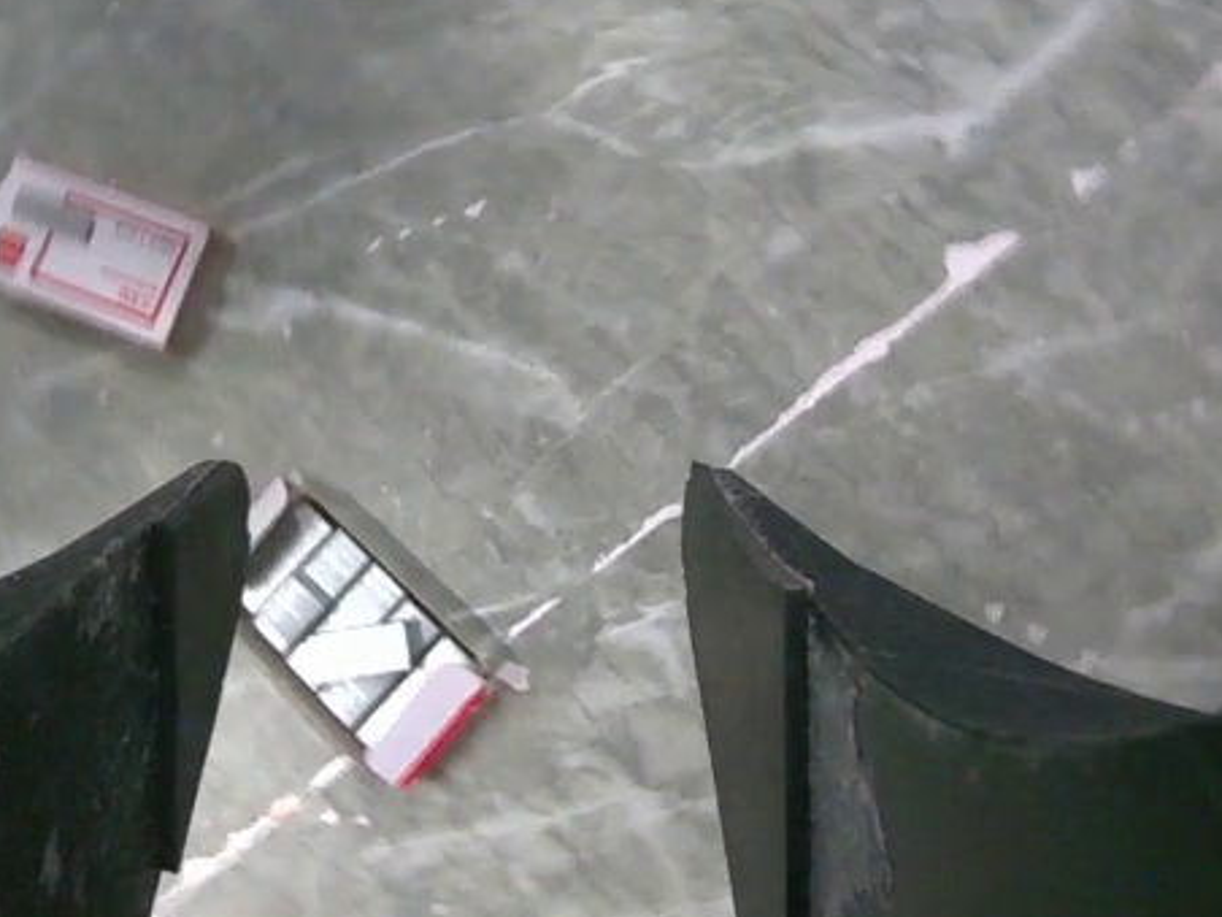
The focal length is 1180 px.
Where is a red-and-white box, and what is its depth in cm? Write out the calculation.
Pixel: (85, 250)
Opposite edges: (63, 312), (110, 185)
Span in pixels = √((110 - 63)² + (312 - 185)²) = 135 px
Real span ≈ 3.9 cm
Depth = focal length × real span / span in pixels = 1180 × 3.9 / 135 = 34.1 cm
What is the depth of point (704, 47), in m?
0.337
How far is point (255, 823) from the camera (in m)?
0.307
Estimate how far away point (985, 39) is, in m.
0.326
